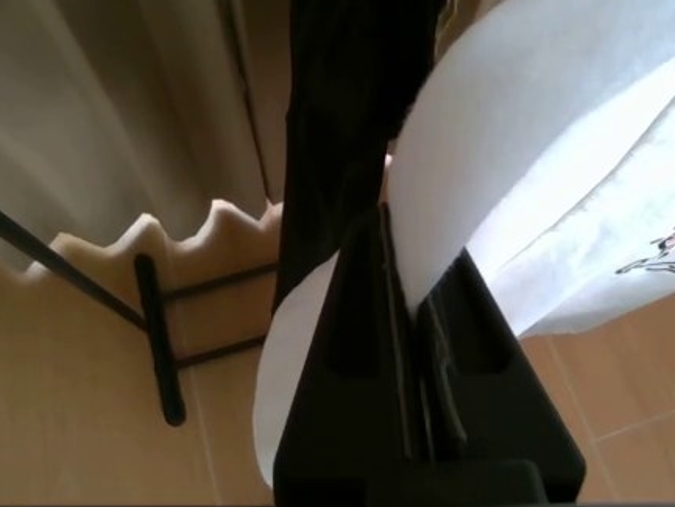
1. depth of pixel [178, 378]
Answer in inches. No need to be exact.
47
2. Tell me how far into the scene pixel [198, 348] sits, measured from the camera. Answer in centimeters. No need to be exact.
121
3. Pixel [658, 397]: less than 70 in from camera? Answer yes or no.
yes
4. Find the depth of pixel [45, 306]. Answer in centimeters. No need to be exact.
123
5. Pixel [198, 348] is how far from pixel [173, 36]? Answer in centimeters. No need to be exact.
73
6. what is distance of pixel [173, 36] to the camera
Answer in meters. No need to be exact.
0.73
